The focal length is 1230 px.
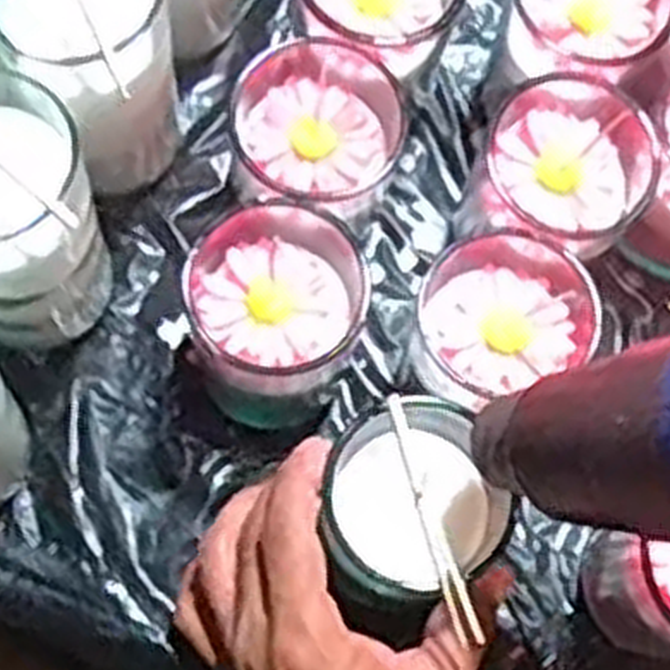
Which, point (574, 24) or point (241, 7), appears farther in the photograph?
point (241, 7)

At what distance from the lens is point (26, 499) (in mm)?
525

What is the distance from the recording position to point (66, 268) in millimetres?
498

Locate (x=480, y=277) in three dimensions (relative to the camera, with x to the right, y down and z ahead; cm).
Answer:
(5.9, -2.3, 49.7)

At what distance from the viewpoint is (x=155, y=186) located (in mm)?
574

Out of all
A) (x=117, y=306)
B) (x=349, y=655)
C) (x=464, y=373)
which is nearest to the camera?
(x=349, y=655)

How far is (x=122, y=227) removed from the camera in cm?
56.5

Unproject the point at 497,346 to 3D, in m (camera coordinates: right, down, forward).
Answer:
(0.064, 0.004, 0.486)

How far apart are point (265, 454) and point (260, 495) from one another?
0.067 meters

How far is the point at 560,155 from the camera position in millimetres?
509

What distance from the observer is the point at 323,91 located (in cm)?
50.4

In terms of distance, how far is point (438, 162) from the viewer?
1.930 feet

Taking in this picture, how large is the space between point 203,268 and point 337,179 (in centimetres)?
6.7

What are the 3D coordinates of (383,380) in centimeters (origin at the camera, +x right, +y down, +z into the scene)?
(2.2, 2.1, 55.4)

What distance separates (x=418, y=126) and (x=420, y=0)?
0.261 ft

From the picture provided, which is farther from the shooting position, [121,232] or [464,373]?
[121,232]

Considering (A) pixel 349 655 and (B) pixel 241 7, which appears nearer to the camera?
(A) pixel 349 655

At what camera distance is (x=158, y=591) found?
515mm

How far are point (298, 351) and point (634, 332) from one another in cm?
17.7

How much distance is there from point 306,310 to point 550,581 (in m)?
0.161

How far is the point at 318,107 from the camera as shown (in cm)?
50.4

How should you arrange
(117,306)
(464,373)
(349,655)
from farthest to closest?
(117,306) → (464,373) → (349,655)

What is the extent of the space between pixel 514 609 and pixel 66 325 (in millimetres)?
228
